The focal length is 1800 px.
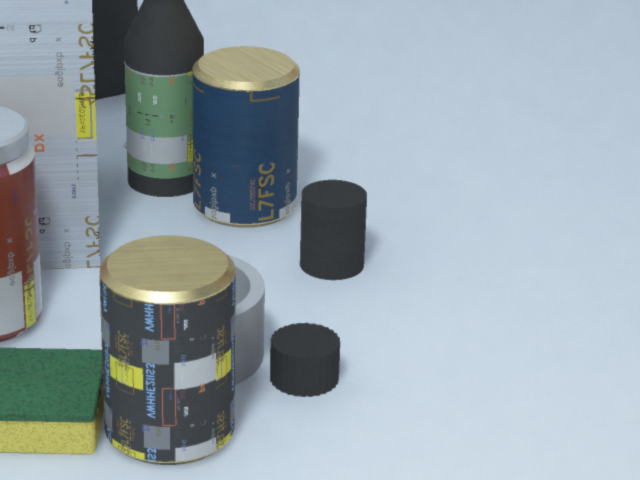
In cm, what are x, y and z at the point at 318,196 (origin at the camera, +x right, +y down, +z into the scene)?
(-0.1, -2.9, 119.0)

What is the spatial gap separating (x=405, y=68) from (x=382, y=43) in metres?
0.060

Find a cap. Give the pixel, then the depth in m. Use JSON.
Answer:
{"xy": [304, 359], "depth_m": 1.059}

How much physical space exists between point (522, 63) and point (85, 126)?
0.518m

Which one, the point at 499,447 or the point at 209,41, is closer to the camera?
the point at 499,447

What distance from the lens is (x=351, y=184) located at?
120.8cm

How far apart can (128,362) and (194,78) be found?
0.315 metres

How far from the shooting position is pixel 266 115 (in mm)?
1224

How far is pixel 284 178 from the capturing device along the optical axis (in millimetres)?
1257

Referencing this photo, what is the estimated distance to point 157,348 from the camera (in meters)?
0.965

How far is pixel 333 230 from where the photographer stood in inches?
46.56

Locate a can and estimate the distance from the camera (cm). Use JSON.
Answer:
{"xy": [168, 348], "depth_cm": 96.5}

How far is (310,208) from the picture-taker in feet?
3.880

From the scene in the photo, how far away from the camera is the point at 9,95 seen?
114.1cm

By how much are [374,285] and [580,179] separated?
0.234 m

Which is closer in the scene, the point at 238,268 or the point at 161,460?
the point at 161,460

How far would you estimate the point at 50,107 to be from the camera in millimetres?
1149

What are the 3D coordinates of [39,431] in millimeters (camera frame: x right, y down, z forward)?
(-156, 106, 1002)

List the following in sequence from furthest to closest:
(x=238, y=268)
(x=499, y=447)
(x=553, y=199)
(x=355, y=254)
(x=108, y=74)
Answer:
(x=108, y=74), (x=553, y=199), (x=355, y=254), (x=238, y=268), (x=499, y=447)
